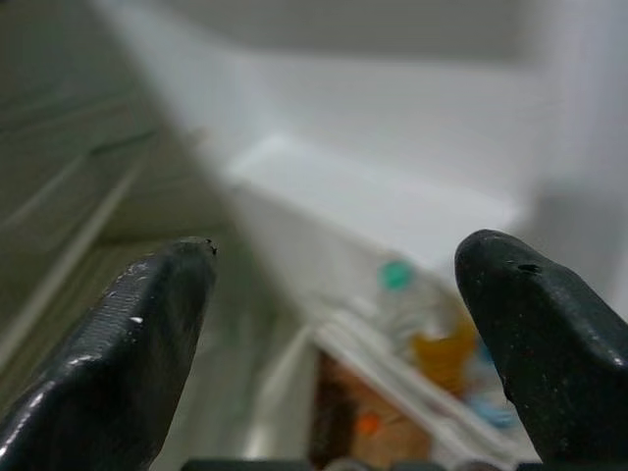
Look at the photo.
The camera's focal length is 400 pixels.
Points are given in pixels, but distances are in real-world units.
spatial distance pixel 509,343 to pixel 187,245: 7.1 centimeters
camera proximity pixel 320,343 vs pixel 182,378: pixel 182,378
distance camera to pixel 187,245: 9.0 centimeters
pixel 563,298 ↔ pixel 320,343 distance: 57.2 centimeters
